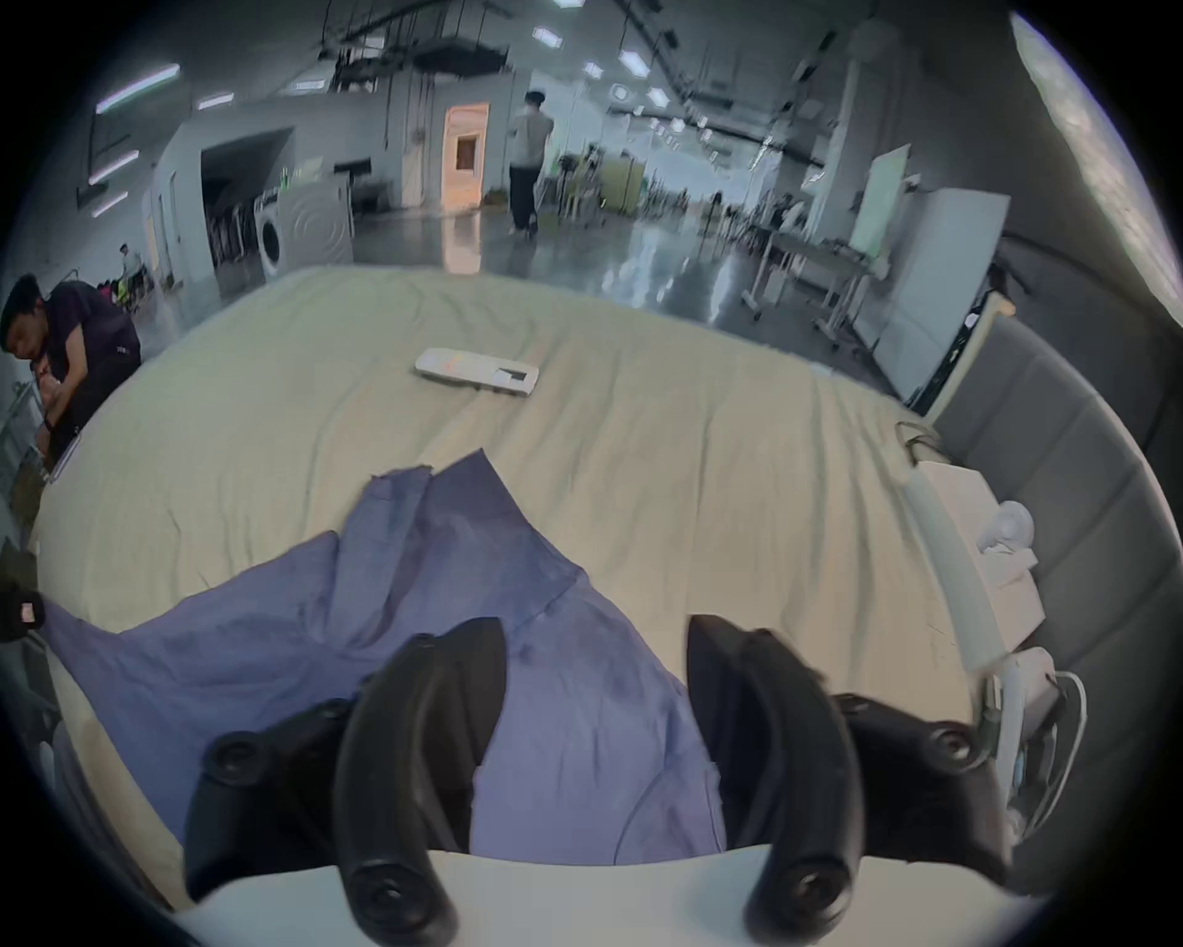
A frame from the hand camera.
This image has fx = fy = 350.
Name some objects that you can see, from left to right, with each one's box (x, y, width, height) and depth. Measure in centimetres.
white remote control: [415, 348, 124, 47], 40.9 cm
grey desk: [744, 225, 127, 120], 205.1 cm

